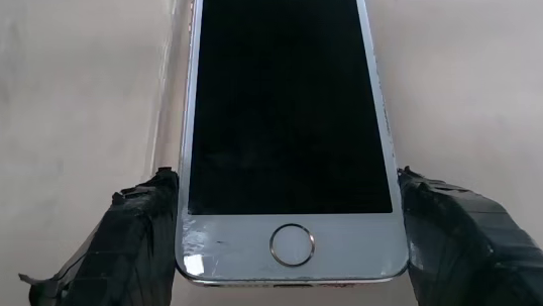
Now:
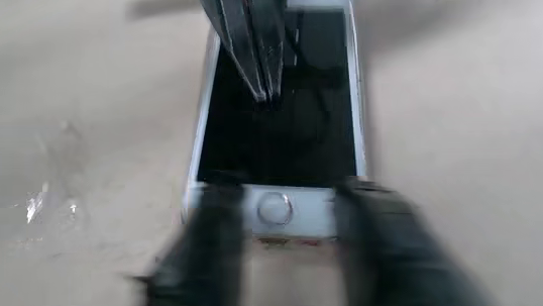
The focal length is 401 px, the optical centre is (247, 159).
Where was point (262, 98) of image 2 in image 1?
moved
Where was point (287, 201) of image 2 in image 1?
moved
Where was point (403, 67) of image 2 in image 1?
hidden
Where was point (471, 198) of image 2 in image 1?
hidden
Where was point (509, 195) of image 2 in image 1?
hidden
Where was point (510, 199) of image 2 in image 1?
hidden
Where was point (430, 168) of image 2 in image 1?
hidden
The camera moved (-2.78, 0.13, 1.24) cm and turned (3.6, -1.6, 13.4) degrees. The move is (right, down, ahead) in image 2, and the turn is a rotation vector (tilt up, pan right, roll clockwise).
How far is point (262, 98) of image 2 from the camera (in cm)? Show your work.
Match in image 1: it moved, so can't triangulate
Depth ≈ 14.0 cm
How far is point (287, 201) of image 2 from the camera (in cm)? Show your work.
Match in image 1: it moved, so can't triangulate
Depth ≈ 12.3 cm
